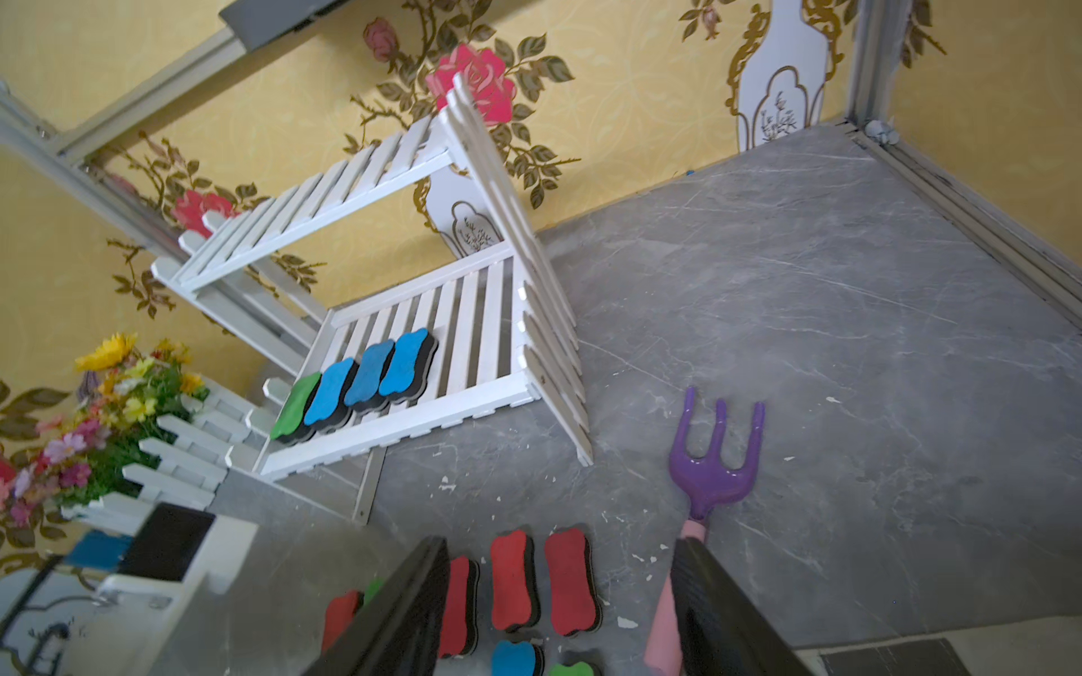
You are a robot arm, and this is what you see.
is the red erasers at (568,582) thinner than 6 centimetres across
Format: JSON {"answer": true}
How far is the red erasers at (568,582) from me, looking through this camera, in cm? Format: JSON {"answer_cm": 31.0}
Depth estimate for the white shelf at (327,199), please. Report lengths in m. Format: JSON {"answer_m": 0.305}
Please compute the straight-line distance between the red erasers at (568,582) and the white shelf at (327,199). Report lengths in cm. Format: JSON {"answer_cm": 34.9}
